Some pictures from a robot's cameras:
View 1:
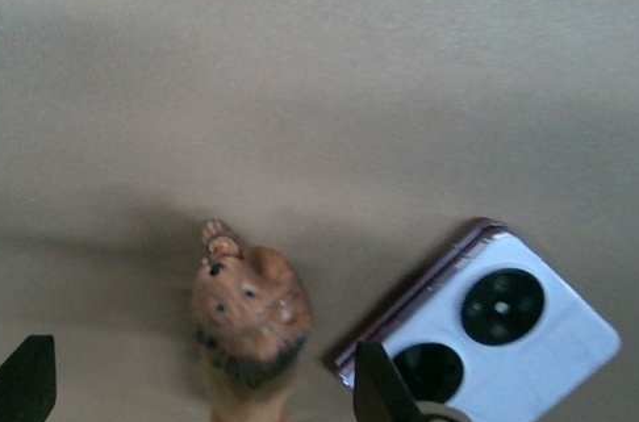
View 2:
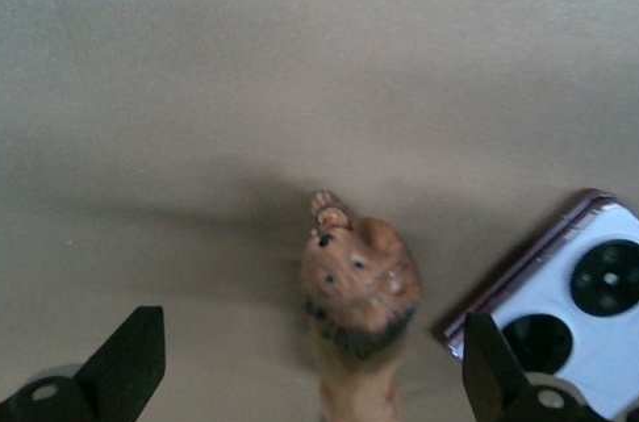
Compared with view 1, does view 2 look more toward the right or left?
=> Left
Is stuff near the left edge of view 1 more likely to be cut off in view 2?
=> No
